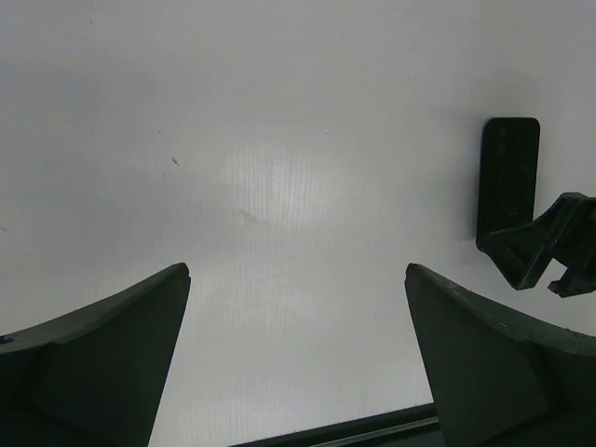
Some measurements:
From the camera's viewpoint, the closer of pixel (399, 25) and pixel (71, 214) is pixel (71, 214).
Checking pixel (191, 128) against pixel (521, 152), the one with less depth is pixel (191, 128).
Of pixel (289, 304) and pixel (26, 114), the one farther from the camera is pixel (289, 304).
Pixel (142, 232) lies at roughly 11 in from the camera.
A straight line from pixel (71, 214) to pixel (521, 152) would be 18 in long.
